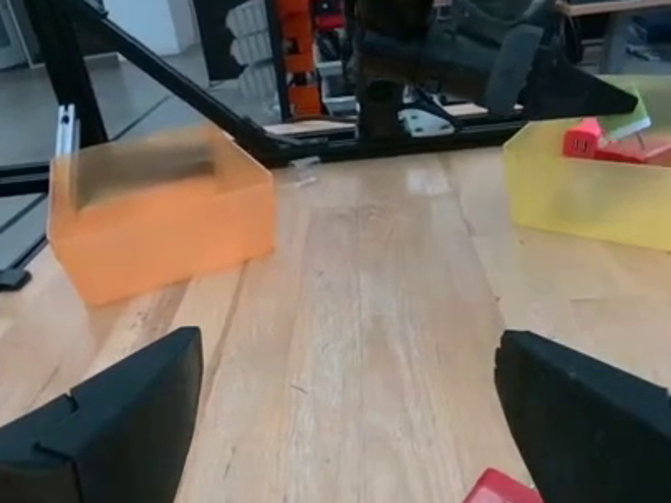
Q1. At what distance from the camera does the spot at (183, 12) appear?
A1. roughly 463 cm

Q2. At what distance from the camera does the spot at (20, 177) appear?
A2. roughly 68 cm

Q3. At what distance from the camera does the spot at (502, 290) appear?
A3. roughly 39 cm

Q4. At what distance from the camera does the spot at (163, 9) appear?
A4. roughly 453 cm

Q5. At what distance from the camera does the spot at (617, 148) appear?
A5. roughly 51 cm

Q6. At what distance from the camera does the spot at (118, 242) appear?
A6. roughly 40 cm

